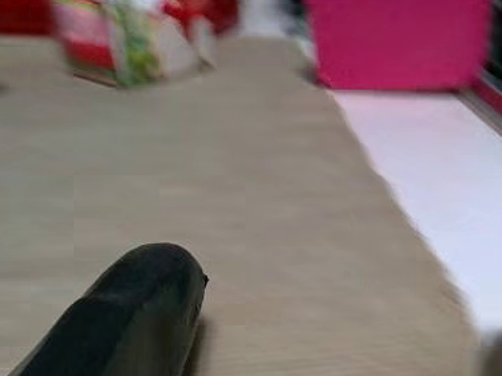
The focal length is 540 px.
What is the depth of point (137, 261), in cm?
8.5
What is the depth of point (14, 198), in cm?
18.3
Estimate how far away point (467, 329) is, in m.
0.125
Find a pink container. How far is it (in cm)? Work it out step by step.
Position in the image: (398, 24)
Edges: (312, 24), (489, 24)
Size in the image = 489 - 312 = 177 px
Physical size ≈ 9.3 cm
Depth = focal length × physical size / size in the image = 540 × 9.3 / 177 = 28.4 cm
